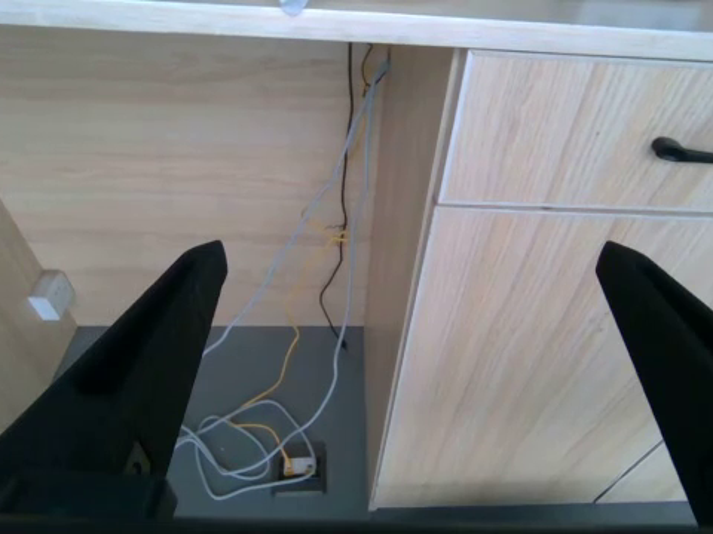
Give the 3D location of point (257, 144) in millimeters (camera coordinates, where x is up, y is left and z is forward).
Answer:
(227, 183, 935)

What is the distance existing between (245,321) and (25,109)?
0.66 m

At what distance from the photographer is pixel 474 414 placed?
650mm

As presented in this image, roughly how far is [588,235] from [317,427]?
0.88 metres

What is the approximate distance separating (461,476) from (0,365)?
93.3cm

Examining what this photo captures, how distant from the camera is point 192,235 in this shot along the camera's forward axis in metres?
1.10

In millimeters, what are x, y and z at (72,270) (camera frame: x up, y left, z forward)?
(-10, 659, 1177)

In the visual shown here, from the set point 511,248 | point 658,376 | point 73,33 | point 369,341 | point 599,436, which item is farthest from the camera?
point 369,341

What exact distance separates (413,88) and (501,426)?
1.534 ft

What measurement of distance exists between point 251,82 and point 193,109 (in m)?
0.12

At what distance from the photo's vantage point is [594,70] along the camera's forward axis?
0.31 metres

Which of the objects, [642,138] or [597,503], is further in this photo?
[597,503]

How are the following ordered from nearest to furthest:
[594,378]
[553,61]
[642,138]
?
[553,61], [642,138], [594,378]

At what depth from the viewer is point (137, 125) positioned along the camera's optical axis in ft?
2.98

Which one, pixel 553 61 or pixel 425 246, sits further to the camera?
pixel 425 246

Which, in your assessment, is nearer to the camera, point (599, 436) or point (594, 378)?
point (594, 378)

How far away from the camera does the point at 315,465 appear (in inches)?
42.70

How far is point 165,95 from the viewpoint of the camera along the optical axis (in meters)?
0.87

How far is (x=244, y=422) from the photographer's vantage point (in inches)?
44.98

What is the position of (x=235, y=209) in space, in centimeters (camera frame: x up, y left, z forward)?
(11.8, 25.1, 104.5)

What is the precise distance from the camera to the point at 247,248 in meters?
1.12

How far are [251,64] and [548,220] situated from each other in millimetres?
617

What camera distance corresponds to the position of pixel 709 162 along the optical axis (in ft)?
1.12
